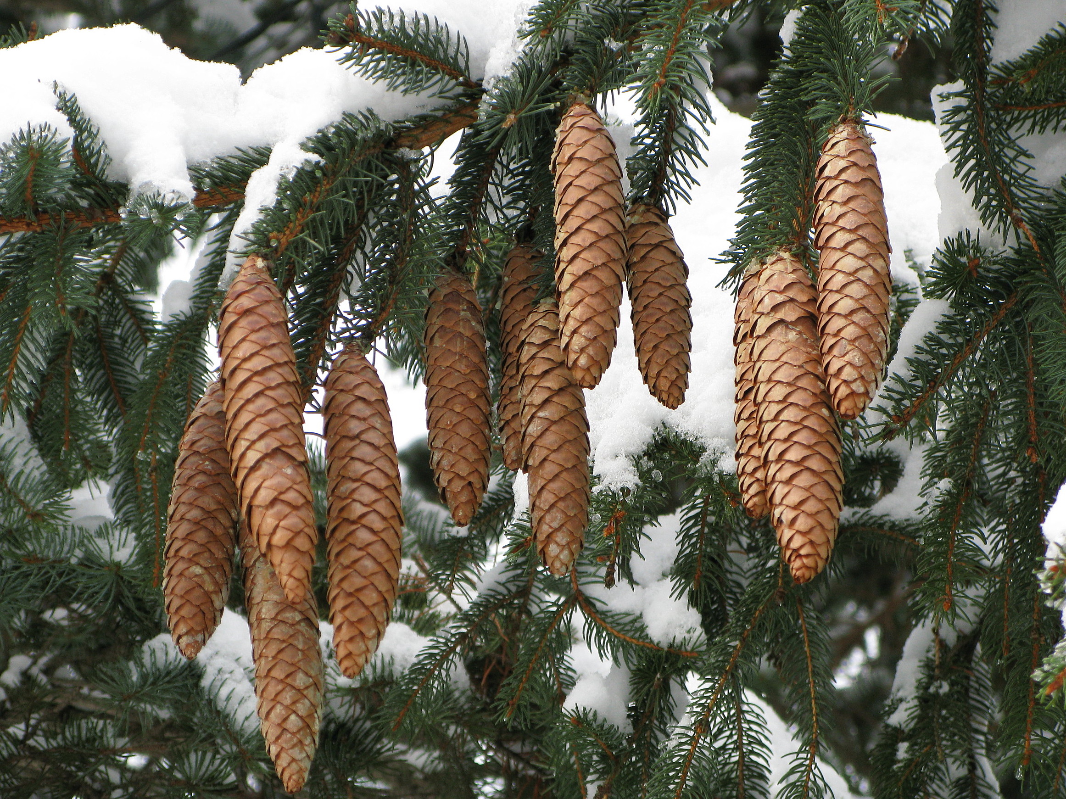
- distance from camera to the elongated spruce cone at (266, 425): 479 millimetres.
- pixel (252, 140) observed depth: 613 millimetres.
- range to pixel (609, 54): 572 millimetres.
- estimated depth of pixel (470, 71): 600 millimetres.
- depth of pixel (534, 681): 694 millimetres.
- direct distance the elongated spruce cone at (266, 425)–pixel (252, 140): 198 millimetres.
